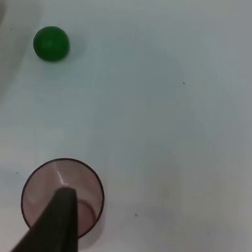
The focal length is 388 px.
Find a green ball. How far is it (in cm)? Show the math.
Pixel: (50, 42)
Edge pixels: (33, 44), (69, 44)
Size in the image = 69 - 33 = 36 px
True size ≈ 4.4 cm
Distance = focal length · true size / size in the image = 388 · 4.4 / 36 = 47.4 cm
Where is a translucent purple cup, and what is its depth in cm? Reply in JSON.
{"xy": [38, 182], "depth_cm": 34.0}
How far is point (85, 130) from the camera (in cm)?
45.3
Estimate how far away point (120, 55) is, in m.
0.499
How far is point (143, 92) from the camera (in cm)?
47.1
